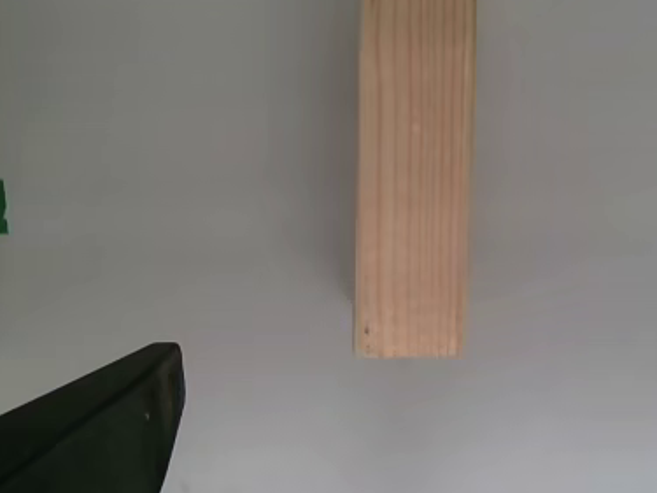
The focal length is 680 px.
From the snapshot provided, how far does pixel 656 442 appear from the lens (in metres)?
0.284

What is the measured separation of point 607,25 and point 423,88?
103 millimetres

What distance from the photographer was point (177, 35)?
0.272m

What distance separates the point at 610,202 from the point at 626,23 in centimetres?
7.1

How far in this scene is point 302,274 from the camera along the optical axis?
28.3 cm

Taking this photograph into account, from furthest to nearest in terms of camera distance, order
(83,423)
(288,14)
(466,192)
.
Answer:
(288,14) > (466,192) > (83,423)

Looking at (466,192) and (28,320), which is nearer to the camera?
(466,192)

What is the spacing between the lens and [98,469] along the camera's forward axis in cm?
8.1

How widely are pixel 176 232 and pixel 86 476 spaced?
0.210 m

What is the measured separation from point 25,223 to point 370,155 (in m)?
0.158

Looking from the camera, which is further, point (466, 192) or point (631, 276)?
point (631, 276)

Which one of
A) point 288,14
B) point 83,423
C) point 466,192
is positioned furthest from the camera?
point 288,14

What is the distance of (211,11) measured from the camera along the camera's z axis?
26.9 centimetres

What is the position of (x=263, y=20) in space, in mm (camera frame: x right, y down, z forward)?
(-25, -88, 269)

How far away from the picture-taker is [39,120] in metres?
0.280

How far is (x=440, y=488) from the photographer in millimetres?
293

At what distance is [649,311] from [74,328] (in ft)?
0.793

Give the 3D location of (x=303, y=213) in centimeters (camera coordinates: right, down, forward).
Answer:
(-1.0, -1.3, 27.9)

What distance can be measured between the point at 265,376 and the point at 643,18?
21.1 centimetres

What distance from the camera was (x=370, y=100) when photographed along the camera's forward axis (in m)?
0.210

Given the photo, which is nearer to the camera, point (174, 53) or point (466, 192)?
point (466, 192)

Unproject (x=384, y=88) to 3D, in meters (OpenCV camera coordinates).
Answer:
(0.018, -0.048, 0.209)

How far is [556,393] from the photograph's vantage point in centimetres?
28.4
